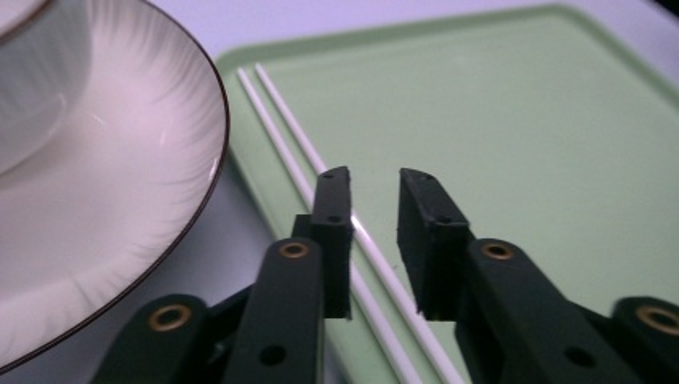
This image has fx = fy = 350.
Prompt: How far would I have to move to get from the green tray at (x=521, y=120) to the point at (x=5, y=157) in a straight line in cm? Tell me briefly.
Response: Close to 26.7 cm.

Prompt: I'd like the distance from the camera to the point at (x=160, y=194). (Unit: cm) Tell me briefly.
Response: Estimated at 14.1 cm.

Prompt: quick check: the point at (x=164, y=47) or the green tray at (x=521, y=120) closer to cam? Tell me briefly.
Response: I'd say the point at (x=164, y=47).

